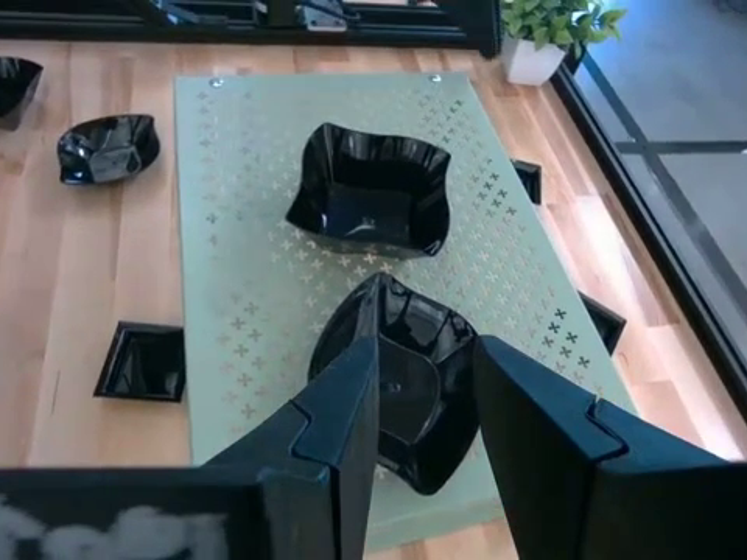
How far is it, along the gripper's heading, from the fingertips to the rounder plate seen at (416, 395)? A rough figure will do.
11 centimetres.

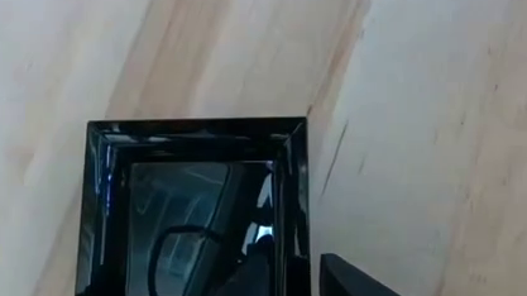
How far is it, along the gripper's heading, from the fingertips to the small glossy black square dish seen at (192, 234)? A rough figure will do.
1 centimetre.

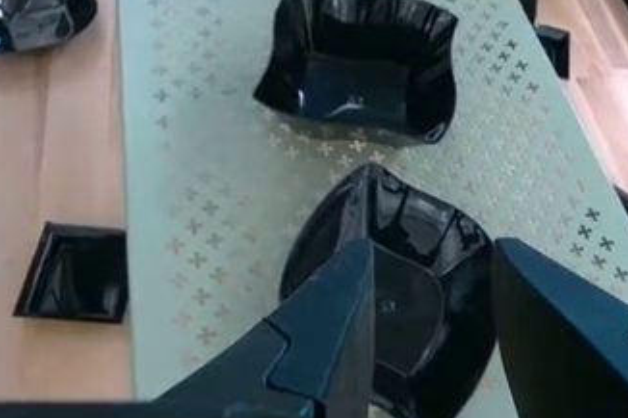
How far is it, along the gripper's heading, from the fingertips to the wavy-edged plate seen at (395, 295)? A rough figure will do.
12 centimetres.

